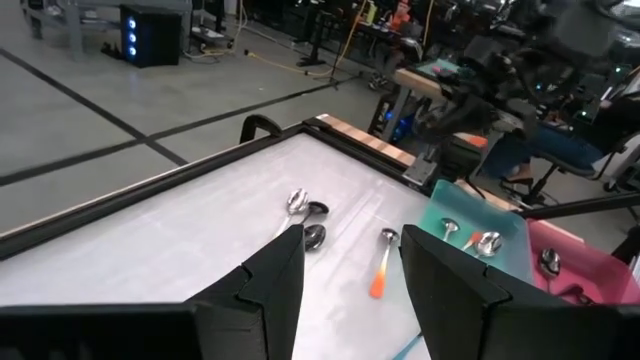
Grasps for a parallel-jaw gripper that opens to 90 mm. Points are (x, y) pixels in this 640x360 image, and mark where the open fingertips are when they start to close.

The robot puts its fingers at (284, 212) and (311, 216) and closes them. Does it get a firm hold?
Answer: No

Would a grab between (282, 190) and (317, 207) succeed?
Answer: Yes

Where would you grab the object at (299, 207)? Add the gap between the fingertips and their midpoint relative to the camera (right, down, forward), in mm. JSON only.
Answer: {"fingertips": [[282, 199], [313, 204]], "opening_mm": 57, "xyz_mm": [-46, 34, 579]}

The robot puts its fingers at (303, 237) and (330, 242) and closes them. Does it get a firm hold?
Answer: Yes

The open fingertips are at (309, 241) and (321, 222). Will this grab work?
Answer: No

